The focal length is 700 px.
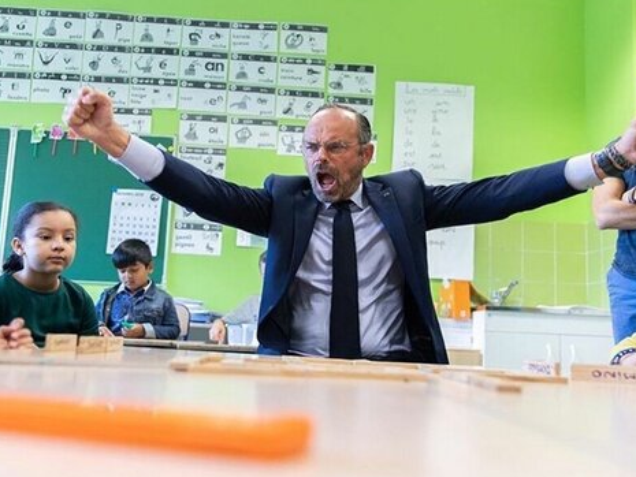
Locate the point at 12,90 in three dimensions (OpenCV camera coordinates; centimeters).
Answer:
(-182, -88, 414)

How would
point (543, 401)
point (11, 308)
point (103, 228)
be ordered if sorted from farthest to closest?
point (103, 228) → point (11, 308) → point (543, 401)

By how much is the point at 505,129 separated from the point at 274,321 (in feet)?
9.87

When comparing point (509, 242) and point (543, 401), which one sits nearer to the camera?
point (543, 401)

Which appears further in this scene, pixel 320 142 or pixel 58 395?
pixel 320 142

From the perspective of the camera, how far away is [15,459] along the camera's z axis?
255 mm

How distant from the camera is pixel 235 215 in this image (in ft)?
5.98

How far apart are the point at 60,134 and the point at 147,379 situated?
3.77 meters

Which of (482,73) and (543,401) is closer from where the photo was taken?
(543,401)

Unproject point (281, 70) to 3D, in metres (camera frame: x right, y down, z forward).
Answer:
(-0.22, -1.01, 4.22)

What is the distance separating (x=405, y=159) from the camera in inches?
164

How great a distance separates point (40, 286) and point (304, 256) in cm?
73

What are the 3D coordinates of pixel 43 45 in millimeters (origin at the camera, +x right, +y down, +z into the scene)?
(-1655, -1160, 4187)

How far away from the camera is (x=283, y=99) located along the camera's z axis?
4.20m

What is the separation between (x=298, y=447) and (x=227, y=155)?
3.93 metres

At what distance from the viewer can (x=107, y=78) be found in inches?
164

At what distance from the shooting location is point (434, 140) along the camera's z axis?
418 centimetres

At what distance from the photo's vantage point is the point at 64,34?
4.20 meters

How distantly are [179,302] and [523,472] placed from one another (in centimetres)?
352

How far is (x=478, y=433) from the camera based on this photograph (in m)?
0.39

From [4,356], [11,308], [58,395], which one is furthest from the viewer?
[11,308]

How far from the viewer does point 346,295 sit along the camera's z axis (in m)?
1.67

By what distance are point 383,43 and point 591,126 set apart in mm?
1336
